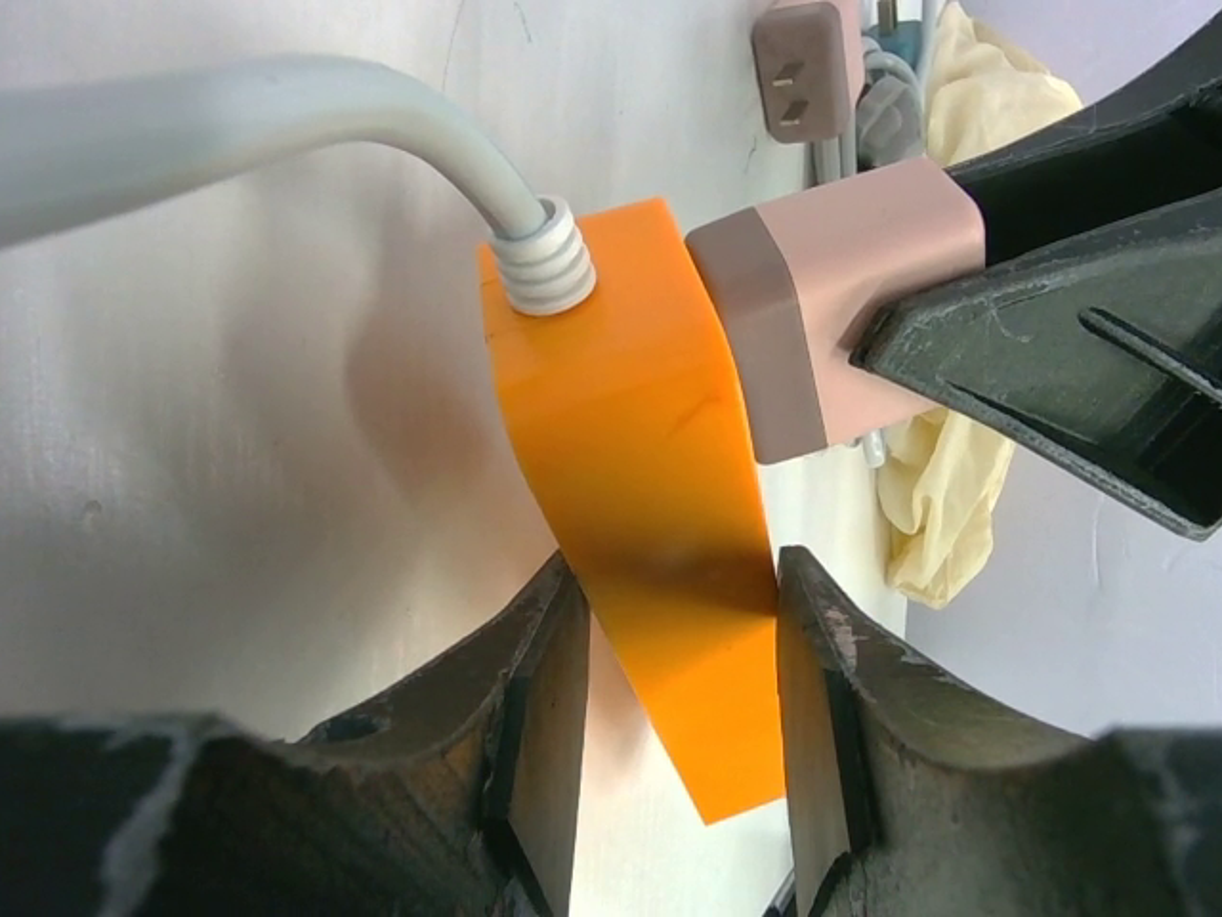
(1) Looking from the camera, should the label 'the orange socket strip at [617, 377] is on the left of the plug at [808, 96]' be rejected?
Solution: No
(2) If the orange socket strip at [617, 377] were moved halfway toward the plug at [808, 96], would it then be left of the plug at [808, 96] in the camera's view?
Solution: Yes
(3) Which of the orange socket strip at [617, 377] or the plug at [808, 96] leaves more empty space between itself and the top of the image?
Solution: The orange socket strip
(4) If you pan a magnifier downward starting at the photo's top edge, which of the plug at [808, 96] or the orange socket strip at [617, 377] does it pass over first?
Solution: The plug
